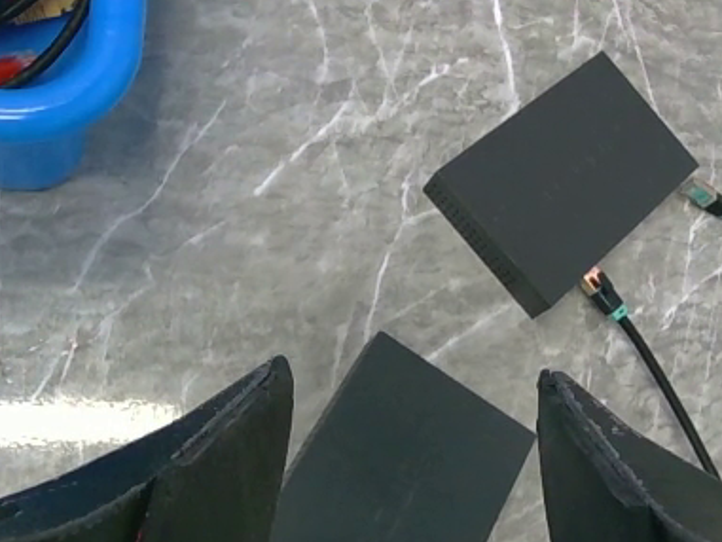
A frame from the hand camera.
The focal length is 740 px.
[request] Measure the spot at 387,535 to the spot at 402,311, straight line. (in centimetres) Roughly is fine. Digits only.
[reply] 12
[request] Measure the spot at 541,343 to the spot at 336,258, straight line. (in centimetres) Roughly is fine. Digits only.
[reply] 13
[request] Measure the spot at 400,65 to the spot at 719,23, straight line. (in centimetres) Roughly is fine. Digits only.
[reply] 27
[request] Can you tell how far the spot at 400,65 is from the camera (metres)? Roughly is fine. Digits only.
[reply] 0.46
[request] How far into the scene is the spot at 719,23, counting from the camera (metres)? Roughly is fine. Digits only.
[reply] 0.55
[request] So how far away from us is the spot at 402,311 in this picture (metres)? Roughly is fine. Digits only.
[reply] 0.41
